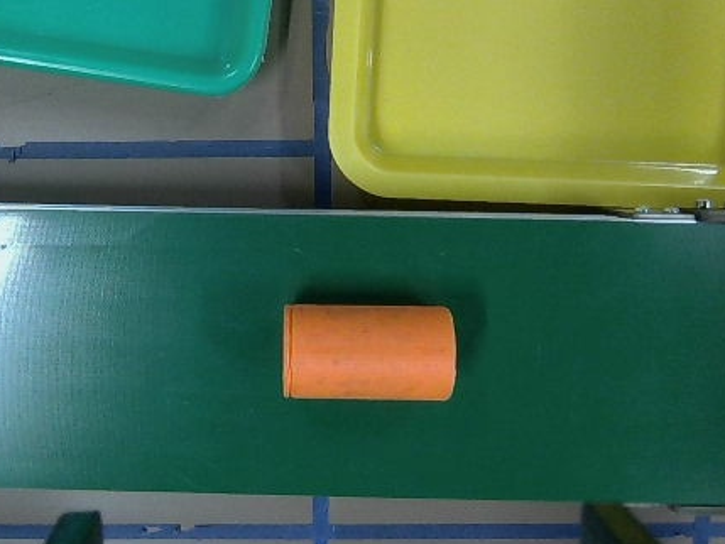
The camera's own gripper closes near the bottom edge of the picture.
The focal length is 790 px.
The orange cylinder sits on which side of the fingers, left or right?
right
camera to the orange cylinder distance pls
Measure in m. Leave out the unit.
0.370
